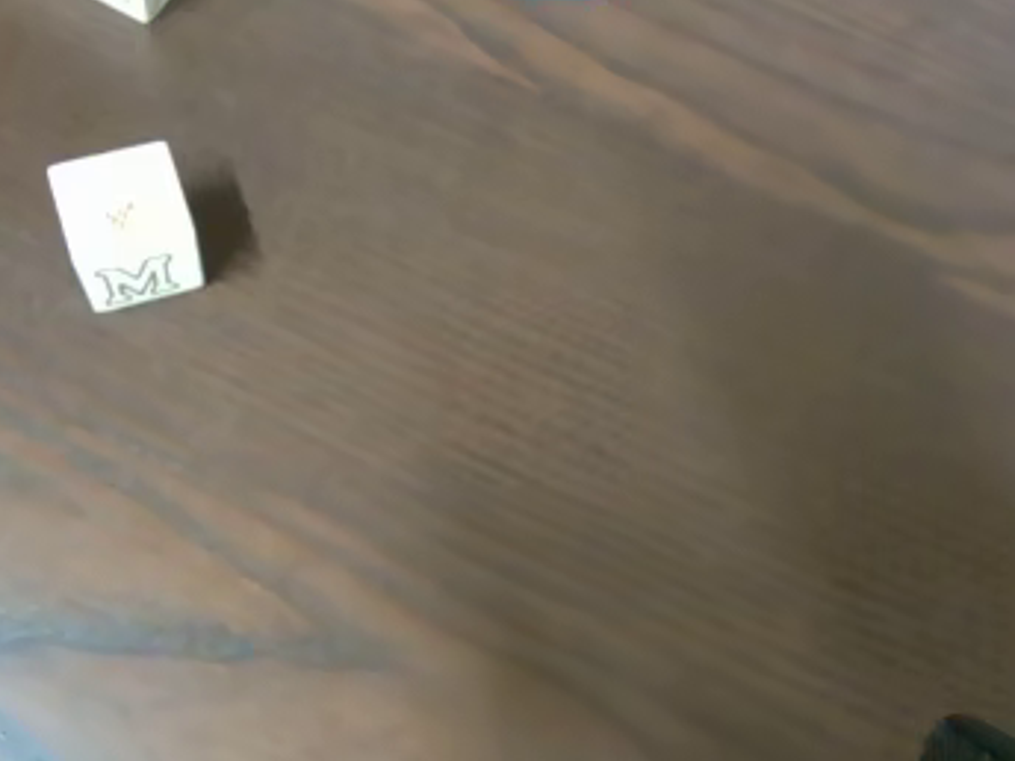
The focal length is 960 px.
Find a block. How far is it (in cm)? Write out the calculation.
Position in the image: (119, 193)
Endpoints: (108, 154), (146, 300)
Span in the image = √((146 - 108)² + (300 - 154)²) = 151 px
Actual span ≈ 3.8 cm
Depth = focal length × actual span / span in the image = 960 × 3.8 / 151 = 24.2 cm
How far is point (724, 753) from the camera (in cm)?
24.9
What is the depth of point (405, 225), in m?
0.281
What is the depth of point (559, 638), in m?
0.252
